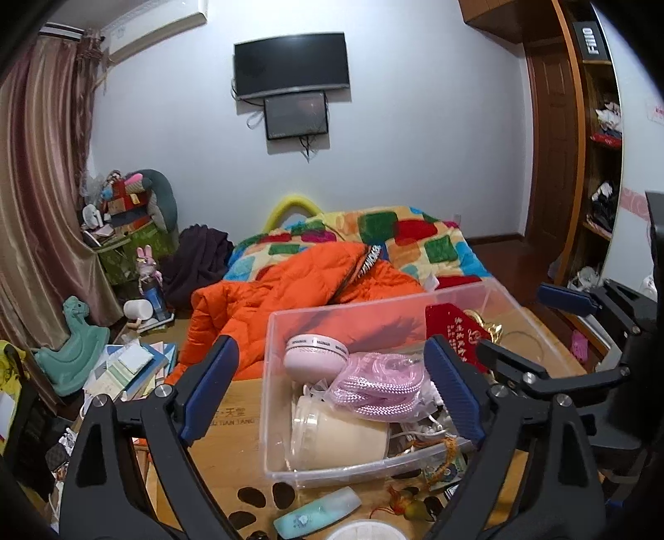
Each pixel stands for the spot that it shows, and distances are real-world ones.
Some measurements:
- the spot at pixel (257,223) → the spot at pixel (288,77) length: 1.0 m
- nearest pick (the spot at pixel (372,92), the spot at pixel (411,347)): the spot at pixel (411,347)
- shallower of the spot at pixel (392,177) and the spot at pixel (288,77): the spot at pixel (288,77)
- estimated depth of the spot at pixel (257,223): 1.7 m
